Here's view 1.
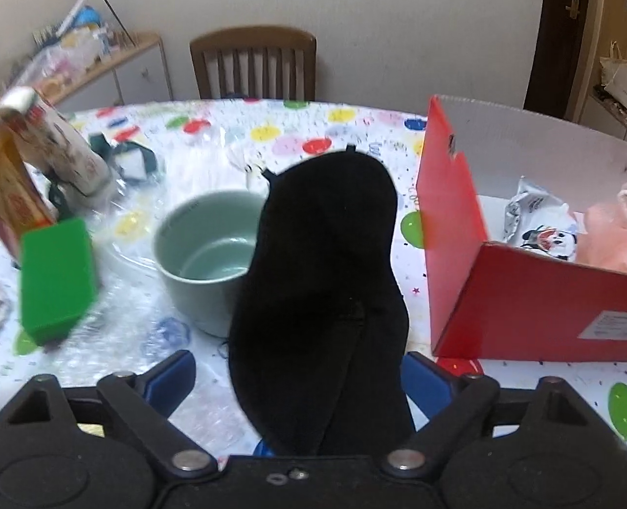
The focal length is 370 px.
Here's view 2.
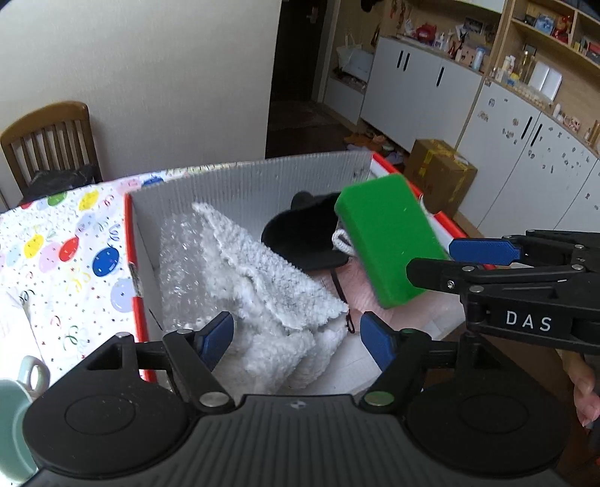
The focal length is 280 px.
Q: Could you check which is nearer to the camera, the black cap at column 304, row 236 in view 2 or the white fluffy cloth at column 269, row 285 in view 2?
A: white fluffy cloth
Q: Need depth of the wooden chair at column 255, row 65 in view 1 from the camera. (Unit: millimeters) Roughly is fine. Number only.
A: 1060
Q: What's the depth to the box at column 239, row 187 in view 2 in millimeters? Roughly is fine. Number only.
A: 259
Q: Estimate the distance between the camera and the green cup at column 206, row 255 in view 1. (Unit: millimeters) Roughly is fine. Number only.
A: 259
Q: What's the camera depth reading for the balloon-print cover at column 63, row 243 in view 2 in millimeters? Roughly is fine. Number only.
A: 275
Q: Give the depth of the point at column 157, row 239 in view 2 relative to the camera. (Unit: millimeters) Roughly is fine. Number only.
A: 251
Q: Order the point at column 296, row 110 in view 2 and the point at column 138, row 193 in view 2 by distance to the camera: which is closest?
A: point at column 138, row 193 in view 2
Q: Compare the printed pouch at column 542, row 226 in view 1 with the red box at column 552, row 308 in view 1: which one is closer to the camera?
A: red box
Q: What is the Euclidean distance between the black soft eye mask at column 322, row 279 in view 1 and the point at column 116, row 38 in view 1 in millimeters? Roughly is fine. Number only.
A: 1229
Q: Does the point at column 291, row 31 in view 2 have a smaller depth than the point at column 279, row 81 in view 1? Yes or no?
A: No.
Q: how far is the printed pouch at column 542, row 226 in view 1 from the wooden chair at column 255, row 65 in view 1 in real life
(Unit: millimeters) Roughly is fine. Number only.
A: 1059
